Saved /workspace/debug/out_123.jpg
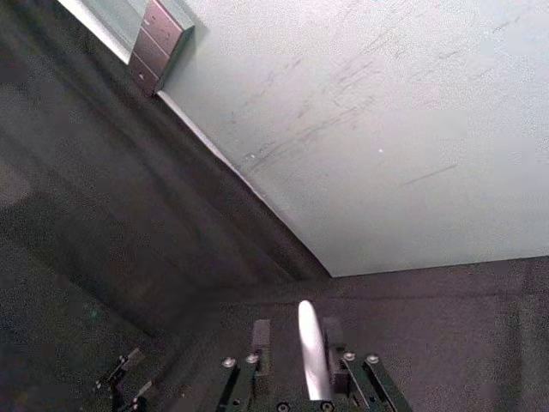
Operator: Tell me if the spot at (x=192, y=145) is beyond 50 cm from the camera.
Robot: Yes
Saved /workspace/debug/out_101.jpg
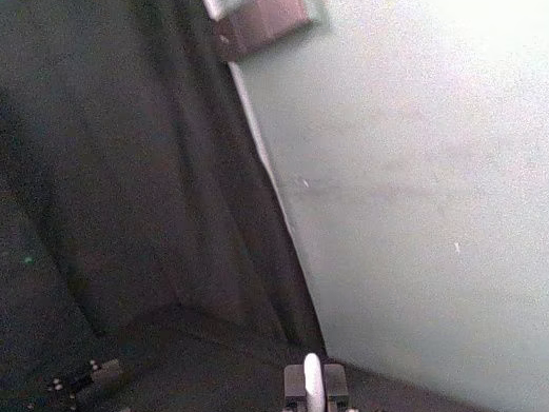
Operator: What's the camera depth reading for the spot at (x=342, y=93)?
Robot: About 74.3 cm
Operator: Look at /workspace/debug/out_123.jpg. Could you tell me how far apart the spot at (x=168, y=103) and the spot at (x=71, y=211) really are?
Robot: About 35.9 cm
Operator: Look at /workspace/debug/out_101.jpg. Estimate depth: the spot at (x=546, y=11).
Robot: About 49.1 cm
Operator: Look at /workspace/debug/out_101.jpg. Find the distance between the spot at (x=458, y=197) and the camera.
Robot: About 67.1 cm
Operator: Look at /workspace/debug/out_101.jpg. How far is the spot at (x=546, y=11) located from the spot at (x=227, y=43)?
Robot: About 55.3 cm
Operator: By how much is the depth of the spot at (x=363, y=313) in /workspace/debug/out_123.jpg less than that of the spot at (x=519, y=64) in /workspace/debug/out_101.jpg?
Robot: 10.4 cm
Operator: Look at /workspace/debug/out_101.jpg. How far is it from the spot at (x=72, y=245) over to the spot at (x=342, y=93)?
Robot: About 58.7 cm
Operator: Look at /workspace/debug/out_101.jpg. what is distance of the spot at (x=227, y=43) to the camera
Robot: About 84.1 cm
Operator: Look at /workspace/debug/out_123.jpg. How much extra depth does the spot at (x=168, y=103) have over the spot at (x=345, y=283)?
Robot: About 39.0 cm
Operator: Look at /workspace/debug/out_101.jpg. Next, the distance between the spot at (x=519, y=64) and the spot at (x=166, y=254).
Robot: About 73.2 cm
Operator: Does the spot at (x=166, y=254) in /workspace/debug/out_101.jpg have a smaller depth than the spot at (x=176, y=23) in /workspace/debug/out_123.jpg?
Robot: No
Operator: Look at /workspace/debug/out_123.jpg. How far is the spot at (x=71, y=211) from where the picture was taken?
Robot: About 79.7 cm
